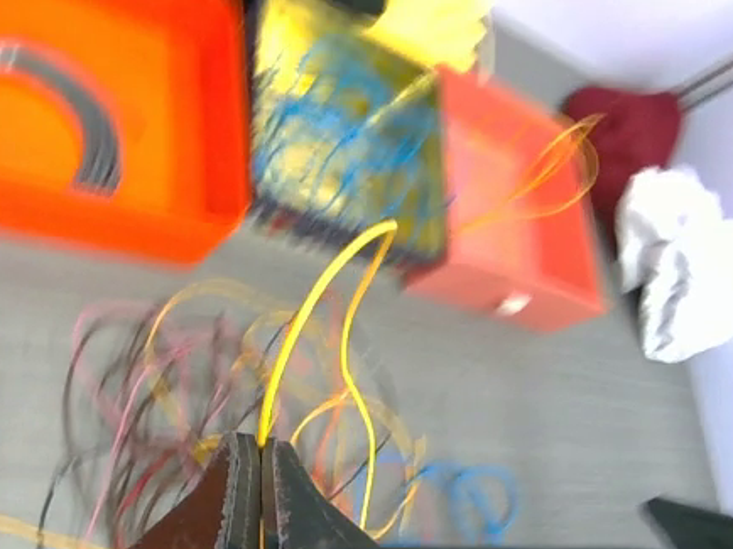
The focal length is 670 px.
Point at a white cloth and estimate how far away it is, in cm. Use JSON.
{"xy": [698, 262], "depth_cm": 65.6}
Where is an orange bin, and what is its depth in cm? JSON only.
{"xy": [78, 114], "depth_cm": 41.7}
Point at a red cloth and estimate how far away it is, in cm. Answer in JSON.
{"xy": [637, 130], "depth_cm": 76.5}
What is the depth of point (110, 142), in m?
0.423
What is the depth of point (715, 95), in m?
0.832
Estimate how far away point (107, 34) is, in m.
0.448
